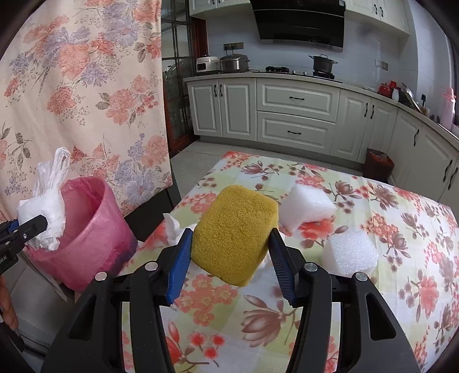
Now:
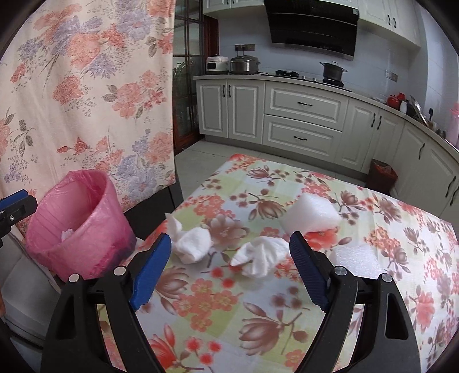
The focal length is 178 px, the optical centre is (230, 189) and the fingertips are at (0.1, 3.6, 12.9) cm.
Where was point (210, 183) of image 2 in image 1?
[206, 182]
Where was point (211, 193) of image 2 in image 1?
[207, 191]
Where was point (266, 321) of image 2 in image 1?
[267, 312]
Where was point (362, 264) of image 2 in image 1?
[358, 251]
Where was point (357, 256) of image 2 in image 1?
[353, 243]
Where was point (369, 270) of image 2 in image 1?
[366, 256]
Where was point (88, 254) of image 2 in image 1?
[91, 258]
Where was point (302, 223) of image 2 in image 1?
[296, 214]
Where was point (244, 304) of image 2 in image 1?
[245, 296]
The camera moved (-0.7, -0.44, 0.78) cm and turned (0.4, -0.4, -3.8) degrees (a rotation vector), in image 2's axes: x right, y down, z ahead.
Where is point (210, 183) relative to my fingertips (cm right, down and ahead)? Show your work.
Same point in image 1: (206, 182)
Lens distortion: small
Without the rotation = (206, 182) rotated by (-0.4, 0.4, 3.8) degrees = (208, 182)
Parallax in x = 208 − 210 = -2 px, too small to triangulate
Estimated depth ≈ 37.8 cm
Right of the camera = (x − centre x) × depth ÷ focal length = (210 − 230) × 37.8 ÷ 178 = -4.2 cm
Down from the camera = (y − centre y) × depth ÷ focal length = (183 − 189) × 37.8 ÷ 178 = -1.3 cm
Offset = (right, down, depth) − fingertips = (-4.2, -1.3, 37.8) − (0.1, 3.6, 12.9) = (-4.3, -4.9, 24.9) cm
Between the fingers? no
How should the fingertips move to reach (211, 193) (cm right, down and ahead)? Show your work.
Same point in image 1: (207, 191)
Lens distortion: small
Without the rotation = (207, 191) rotated by (-0.4, 0.4, 3.8) degrees = (208, 191)
Parallax in x = 208 − 211 = -3 px, too small to triangulate
Estimated depth ≈ 35.4 cm
Right of the camera = (x − centre x) × depth ÷ focal length = (211 − 230) × 35.4 ÷ 178 = -3.8 cm
Down from the camera = (y − centre y) × depth ÷ focal length = (193 − 189) × 35.4 ÷ 178 = 0.8 cm
Offset = (right, down, depth) − fingertips = (-3.8, 0.8, 35.4) − (0.1, 3.6, 12.9) = (-3.9, -2.8, 22.5) cm
Between the fingers? no
